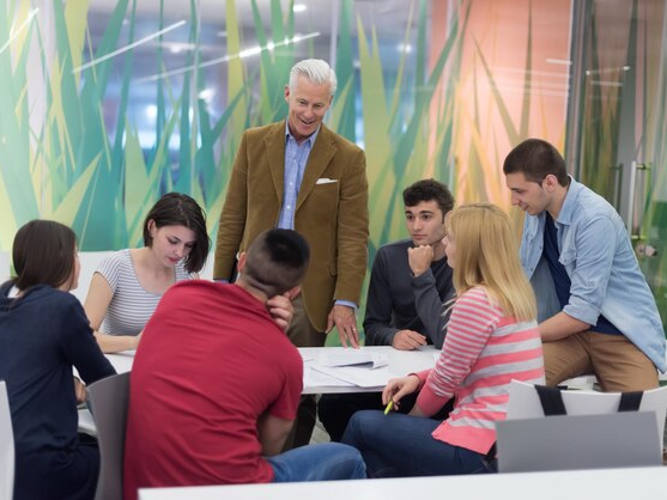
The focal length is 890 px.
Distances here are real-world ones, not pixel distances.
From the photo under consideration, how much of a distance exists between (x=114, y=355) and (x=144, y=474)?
3.48ft

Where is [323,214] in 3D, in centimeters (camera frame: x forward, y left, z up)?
(388, 4, 15)

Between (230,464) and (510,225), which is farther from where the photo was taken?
(510,225)

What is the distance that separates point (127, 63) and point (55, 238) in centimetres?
285

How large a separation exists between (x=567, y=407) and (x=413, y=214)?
1699 mm

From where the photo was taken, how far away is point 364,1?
5.52 metres

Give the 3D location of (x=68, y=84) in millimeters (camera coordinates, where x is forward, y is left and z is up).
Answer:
(5003, 1487, 932)

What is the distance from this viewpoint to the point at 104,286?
327 cm

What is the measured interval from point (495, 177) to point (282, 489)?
4415mm

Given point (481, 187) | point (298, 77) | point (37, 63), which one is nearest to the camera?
point (298, 77)

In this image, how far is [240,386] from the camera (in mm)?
2120

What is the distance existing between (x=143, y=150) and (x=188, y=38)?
2.32ft

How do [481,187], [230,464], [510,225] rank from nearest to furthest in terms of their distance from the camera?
[230,464]
[510,225]
[481,187]

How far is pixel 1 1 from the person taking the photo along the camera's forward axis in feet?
16.0

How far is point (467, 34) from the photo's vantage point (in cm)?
577

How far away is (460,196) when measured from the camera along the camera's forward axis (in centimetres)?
581

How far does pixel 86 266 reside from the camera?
189 inches

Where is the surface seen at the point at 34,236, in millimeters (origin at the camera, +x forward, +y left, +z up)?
(2518, 847, 39)

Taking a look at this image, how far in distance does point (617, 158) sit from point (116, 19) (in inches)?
128

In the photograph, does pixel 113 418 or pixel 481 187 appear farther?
pixel 481 187

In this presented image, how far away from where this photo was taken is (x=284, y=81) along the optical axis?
539 cm

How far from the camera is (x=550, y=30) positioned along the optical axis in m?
5.90

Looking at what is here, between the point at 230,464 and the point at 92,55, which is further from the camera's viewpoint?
the point at 92,55
